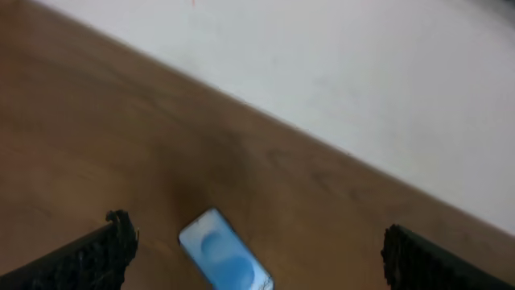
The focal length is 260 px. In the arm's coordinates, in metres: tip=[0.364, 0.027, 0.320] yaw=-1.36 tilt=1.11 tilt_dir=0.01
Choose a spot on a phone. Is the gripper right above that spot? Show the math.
Phone: pixel (231, 268)
Going straight down, the gripper lands: below the image
Gap right in the image ≈ 0.091 m
Gap up in the image ≈ 0.047 m
Image right, in the arm's axes = (cos(yaw), sin(yaw)) = (cos(-1.36), sin(-1.36)) = (0.209, -0.978)
Image up, in the arm's axes = (-sin(yaw), cos(yaw)) = (0.978, 0.209)
Move = gap right × image right + gap up × image up = 0.091 × (0.209, -0.978) + 0.047 × (0.978, 0.209) = (0.065, -0.079) m
New position = tip + move = (0.364, 0.027) + (0.065, -0.079) = (0.429, -0.052) m
Distance to move = √(0.065² + (-0.079)²) = 0.102 m
Lined up (within 0.02 m)? 0.102 ≥ 0.02, so no
